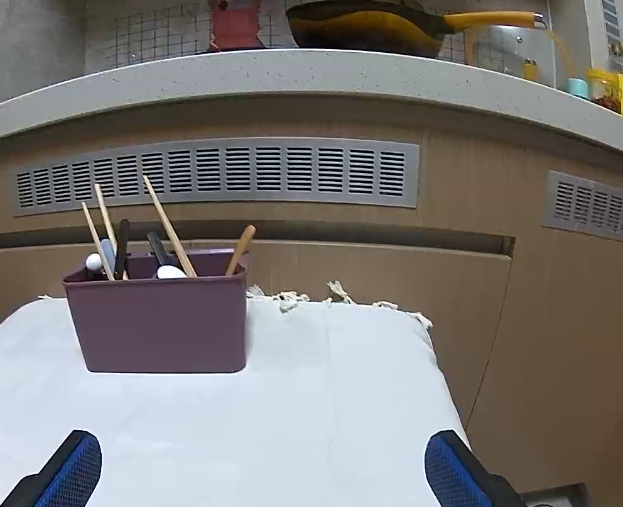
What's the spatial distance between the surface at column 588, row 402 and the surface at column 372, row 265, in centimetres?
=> approximately 52.8 cm
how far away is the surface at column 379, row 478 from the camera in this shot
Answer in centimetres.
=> approximately 25.1 cm
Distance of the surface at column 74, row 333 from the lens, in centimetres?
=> approximately 42.7 cm
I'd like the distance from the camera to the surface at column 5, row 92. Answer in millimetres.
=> approximately 621 mm
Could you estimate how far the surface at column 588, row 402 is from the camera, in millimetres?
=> approximately 567 mm
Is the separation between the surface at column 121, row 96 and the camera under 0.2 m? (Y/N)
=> N
